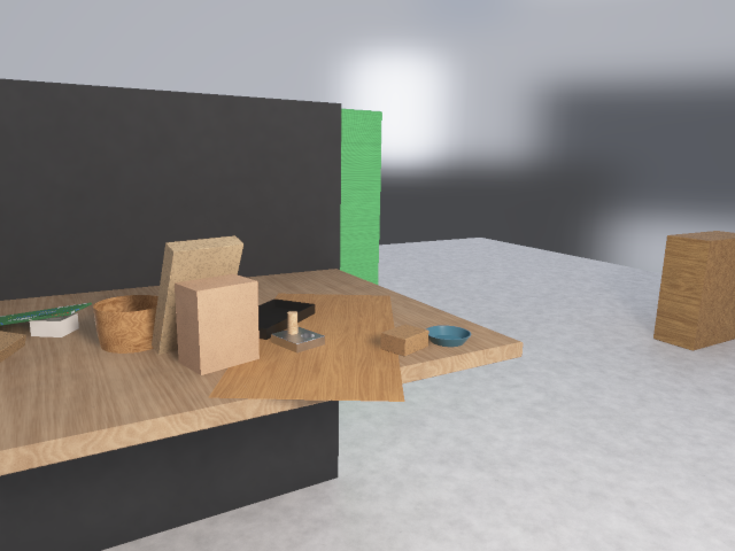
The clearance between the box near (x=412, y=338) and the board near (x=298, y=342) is 3.9 inches.
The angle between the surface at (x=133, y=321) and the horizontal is 88 degrees.
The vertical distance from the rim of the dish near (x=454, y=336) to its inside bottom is 0.6 inches.
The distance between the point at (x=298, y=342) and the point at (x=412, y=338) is 7.5 inches.
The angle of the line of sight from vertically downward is 78 degrees.
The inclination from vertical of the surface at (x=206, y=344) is 0 degrees.
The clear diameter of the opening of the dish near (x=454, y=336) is 3.1 inches.
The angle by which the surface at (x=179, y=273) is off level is 68 degrees.
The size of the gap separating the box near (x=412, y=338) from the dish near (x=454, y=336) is 0.3 inches.
